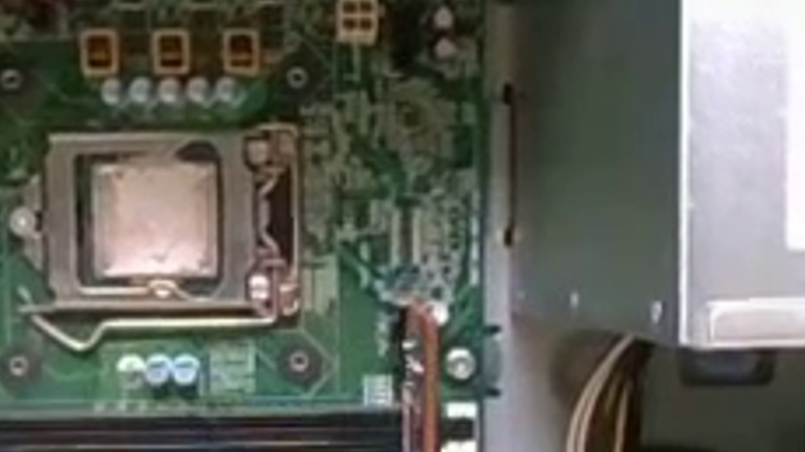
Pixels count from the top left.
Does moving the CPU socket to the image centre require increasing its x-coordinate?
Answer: yes
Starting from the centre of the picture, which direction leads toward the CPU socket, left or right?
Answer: left
